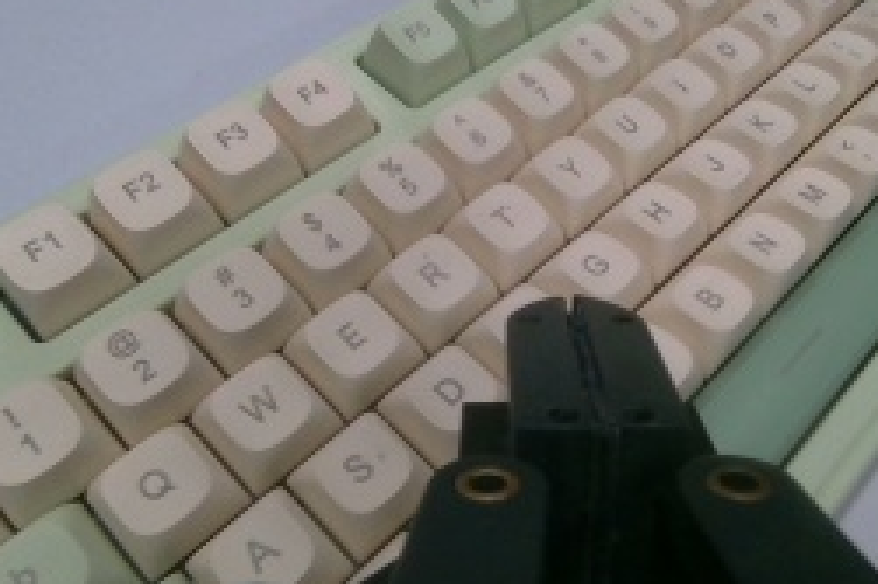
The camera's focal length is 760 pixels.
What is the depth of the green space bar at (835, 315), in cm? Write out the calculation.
True span ≈ 1.7 cm
Edge pixels: (799, 287), (873, 346)
Span in the image = sqrt((873 - 799)^2 + (346 - 287)^2) = 95 px
Distance from the camera = focal length * true span / span in the image = 760 * 1.7 / 95 = 13.6 cm
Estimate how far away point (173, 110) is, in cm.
20.1
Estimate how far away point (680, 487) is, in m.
0.07
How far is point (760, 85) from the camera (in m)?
0.18
